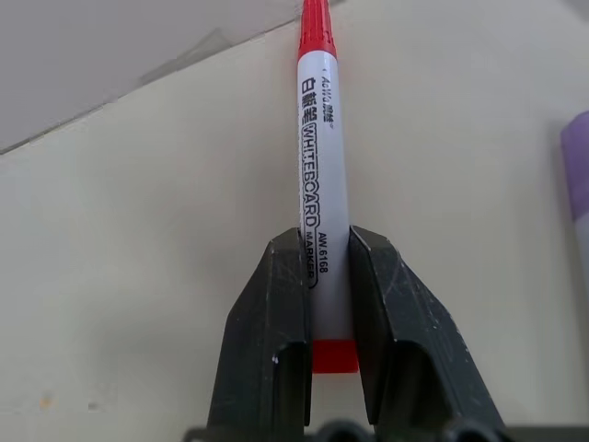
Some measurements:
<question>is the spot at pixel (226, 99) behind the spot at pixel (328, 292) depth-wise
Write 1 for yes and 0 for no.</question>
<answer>1</answer>
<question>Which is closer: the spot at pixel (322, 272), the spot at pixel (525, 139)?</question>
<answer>The spot at pixel (322, 272)</answer>
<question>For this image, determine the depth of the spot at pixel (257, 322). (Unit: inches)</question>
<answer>2.5 in</answer>
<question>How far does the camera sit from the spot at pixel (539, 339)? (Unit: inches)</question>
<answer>3.9 in</answer>
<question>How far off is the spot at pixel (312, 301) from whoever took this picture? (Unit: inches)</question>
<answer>3.3 in</answer>
